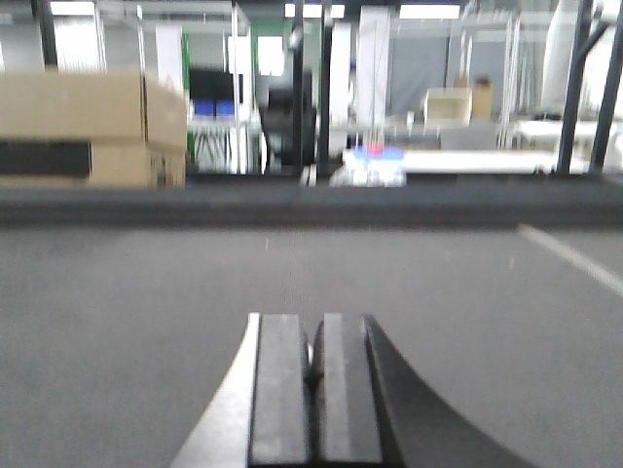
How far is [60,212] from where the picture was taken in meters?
0.929

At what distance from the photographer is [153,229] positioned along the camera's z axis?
91.3cm

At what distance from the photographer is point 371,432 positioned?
8.3cm

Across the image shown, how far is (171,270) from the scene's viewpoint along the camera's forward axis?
71.3 cm

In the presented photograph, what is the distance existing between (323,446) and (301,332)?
0.102 ft

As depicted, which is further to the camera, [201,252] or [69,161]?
[69,161]

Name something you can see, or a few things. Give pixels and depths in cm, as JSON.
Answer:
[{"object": "conveyor", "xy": [146, 312], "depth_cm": 58.2}]

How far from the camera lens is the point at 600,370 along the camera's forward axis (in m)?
0.450

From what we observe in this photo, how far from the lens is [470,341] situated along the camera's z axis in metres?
0.507

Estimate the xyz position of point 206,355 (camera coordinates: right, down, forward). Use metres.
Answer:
(-0.105, 0.138, 0.486)

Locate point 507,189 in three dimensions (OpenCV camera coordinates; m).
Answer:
(0.394, -0.058, 0.975)

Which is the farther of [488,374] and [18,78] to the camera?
[18,78]

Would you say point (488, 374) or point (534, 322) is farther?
point (534, 322)

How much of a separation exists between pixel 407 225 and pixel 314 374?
34.22 inches

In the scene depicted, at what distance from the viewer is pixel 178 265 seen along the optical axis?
0.736 meters

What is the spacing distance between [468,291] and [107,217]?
67.6cm

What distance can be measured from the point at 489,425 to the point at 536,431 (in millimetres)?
35

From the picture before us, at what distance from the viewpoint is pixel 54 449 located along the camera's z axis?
359mm
